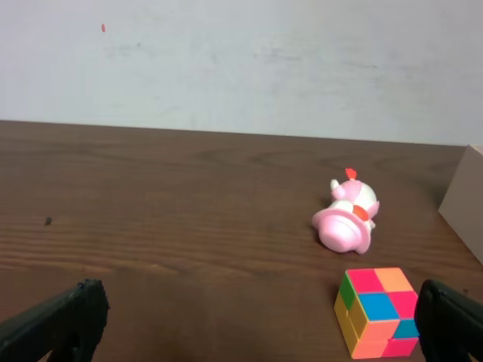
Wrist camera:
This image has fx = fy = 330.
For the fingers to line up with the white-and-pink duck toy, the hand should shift 9.2 cm to the right.
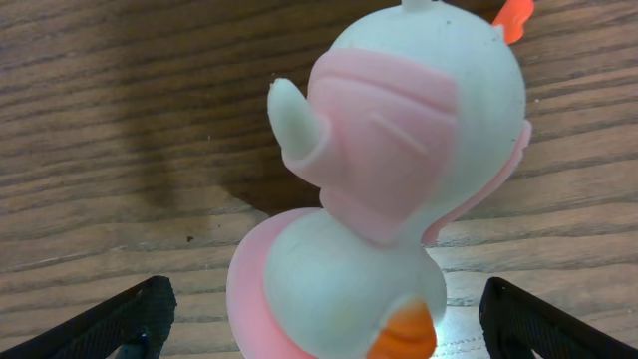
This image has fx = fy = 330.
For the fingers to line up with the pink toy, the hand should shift 1.7 cm to the right.
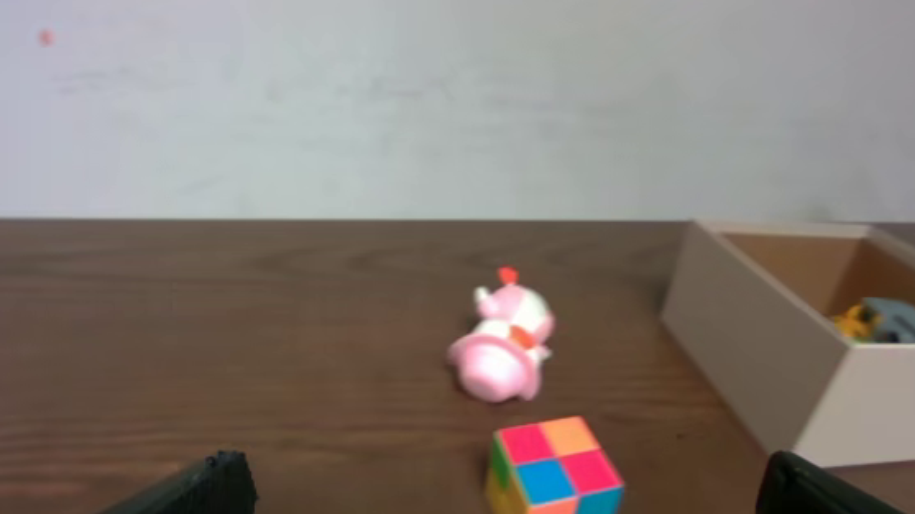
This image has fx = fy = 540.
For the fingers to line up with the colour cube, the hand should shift 2.7 cm to the right.
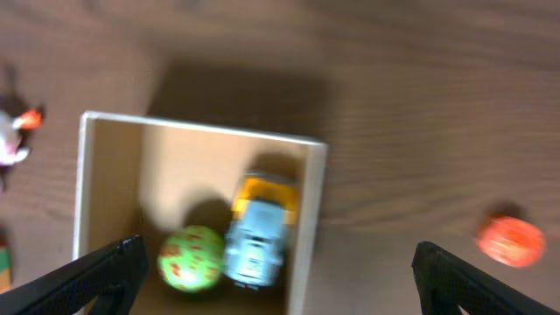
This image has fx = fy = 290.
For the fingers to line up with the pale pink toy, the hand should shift 28.3 cm to the left.
